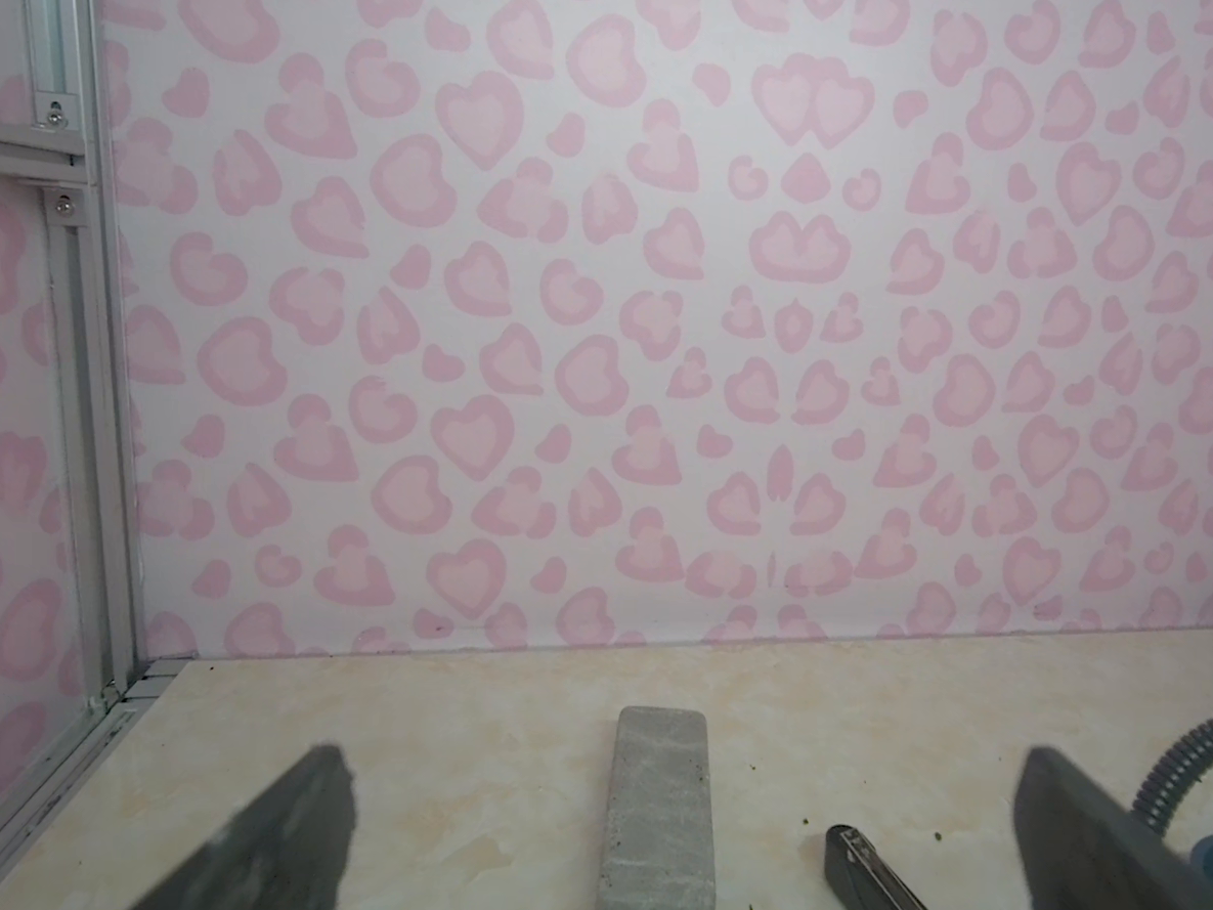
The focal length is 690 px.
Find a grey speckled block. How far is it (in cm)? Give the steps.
Position in the image: (654, 831)
Endpoints: (604, 827), (712, 836)
Span in the image = √((712 - 604)² + (836 - 827)²) = 108 px
True span ≈ 6.5 cm
Distance from the camera = focal length × true span / span in the image = 690 × 6.5 / 108 = 41.5 cm
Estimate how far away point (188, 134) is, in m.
0.56
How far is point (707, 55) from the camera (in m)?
0.63
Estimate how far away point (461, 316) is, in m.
0.62
